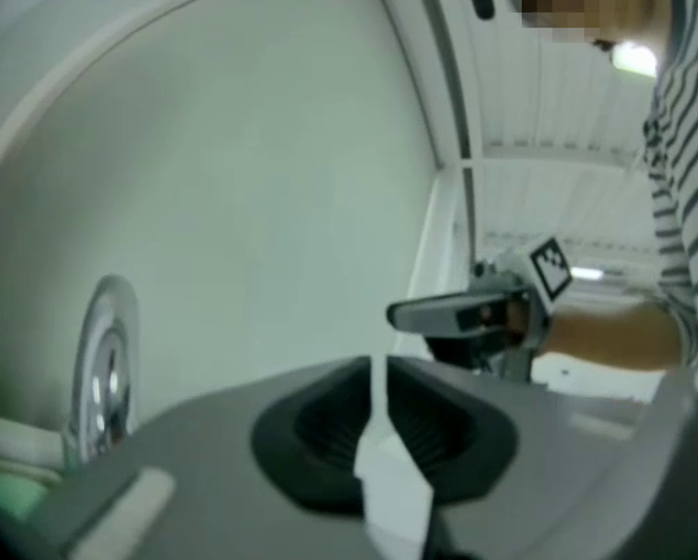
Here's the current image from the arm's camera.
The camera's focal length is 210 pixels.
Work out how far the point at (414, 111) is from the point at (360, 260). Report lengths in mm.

Best guess: 1054 mm.

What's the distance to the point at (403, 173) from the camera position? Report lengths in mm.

Approximately 976 mm.

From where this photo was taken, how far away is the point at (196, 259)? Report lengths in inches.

Looks like 13.2 in.

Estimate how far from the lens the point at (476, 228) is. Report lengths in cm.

225.9 cm or so.

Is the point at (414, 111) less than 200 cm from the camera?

yes

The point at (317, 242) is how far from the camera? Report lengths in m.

Its depth is about 0.574 m.

